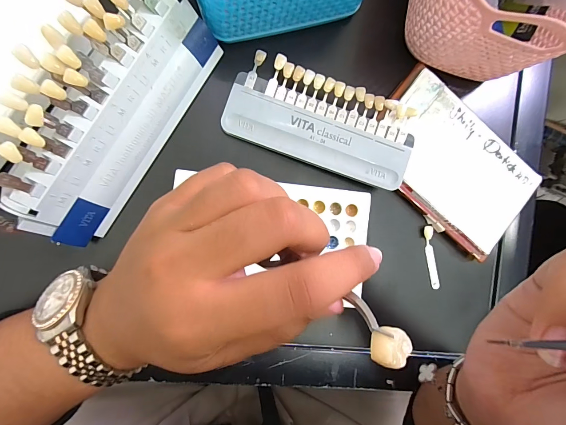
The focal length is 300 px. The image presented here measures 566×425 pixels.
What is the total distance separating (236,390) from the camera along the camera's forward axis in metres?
0.400

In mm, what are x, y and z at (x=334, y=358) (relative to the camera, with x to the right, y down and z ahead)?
(42, 120, 247)

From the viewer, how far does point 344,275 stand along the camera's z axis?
10.0 centimetres

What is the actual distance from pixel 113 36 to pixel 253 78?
0.095 m

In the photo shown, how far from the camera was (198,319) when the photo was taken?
0.323 feet

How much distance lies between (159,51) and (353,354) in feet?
0.874

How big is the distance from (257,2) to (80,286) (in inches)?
7.68

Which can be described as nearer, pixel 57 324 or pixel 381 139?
pixel 57 324

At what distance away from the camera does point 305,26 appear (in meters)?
0.236

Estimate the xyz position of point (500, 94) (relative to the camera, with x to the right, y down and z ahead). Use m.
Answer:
(0.208, -0.113, 0.287)

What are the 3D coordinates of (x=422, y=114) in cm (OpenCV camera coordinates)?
(11.4, -8.0, 24.6)

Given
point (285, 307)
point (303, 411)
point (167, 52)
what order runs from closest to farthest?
point (285, 307)
point (167, 52)
point (303, 411)

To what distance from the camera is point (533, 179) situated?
26.0 centimetres

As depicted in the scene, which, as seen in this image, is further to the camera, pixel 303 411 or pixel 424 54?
pixel 303 411

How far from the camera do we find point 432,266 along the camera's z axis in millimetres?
263

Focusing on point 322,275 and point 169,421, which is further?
point 169,421

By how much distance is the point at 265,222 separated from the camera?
0.097 m

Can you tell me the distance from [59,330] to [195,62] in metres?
0.183

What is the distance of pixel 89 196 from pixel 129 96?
70mm

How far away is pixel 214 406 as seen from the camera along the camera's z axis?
37.3 centimetres

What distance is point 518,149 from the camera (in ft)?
0.903

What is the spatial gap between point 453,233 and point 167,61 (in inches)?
10.16

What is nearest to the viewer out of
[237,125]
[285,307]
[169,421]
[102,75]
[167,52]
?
[285,307]
